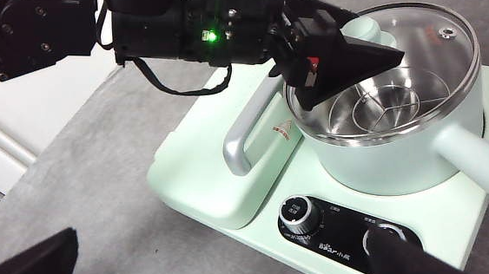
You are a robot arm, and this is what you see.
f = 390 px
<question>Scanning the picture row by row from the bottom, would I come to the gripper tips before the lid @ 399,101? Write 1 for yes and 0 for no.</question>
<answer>1</answer>
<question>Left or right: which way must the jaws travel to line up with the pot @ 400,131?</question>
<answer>right</answer>
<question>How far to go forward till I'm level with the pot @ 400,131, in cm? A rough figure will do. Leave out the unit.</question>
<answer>17</answer>
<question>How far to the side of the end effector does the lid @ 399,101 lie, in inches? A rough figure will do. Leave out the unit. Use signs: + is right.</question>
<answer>6</answer>
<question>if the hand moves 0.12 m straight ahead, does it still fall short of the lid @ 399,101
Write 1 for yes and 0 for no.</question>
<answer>1</answer>
